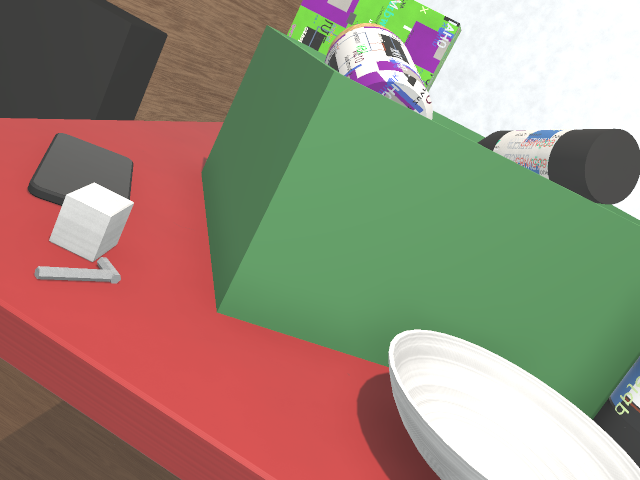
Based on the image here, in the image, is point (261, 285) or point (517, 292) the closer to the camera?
point (261, 285)

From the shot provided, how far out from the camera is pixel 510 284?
44.0 centimetres

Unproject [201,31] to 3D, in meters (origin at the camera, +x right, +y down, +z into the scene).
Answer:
(-0.639, -1.125, 3.296)

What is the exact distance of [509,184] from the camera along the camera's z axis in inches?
16.00

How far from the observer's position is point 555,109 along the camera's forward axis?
2.966 meters

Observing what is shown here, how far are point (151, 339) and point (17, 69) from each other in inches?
76.64

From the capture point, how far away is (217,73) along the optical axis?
3530 millimetres

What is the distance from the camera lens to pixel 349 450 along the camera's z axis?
0.330 m

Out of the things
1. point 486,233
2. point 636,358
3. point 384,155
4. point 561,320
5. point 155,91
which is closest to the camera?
point 384,155

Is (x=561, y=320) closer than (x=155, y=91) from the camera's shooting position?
Yes

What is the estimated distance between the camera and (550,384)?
48.9 cm

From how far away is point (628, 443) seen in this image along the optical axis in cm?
45.5

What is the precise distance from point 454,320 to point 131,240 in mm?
239

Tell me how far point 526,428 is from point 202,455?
0.800ft

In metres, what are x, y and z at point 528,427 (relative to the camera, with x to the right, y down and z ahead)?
(0.146, 0.131, 0.426)

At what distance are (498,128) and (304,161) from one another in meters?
2.953

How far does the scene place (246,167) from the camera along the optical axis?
472 mm
